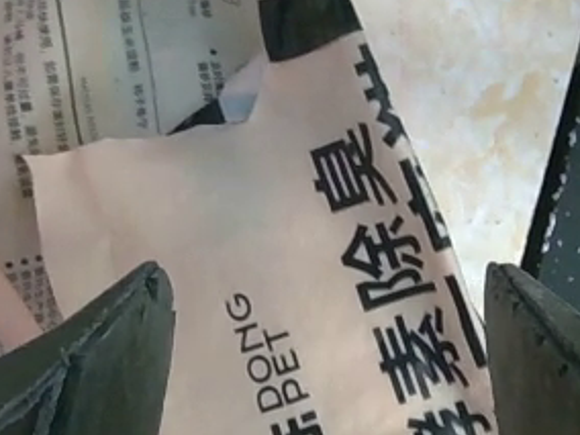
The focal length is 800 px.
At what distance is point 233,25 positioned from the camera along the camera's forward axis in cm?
22.9

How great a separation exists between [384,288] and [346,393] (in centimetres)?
2.8

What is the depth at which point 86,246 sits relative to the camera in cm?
21.7

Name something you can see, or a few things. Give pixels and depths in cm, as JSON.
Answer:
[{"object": "bag", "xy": [335, 305], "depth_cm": 20.5}]

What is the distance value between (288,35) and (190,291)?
0.237 feet

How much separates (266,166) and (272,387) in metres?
0.057

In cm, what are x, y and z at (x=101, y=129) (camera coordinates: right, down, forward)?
(-5.4, -2.5, 23.1)

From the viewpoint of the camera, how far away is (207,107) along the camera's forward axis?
8.85 inches

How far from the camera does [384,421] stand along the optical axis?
0.199 meters

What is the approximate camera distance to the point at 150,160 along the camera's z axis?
0.218 metres

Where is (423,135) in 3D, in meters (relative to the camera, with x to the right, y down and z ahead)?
(0.066, -0.040, 0.388)

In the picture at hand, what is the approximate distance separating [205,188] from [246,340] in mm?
41

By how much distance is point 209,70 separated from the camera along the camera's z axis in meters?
0.230

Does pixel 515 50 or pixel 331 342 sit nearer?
pixel 331 342

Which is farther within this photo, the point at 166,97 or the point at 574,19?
the point at 574,19

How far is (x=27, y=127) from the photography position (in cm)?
23.5

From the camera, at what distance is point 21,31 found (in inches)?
9.46

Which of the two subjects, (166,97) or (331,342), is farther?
(166,97)
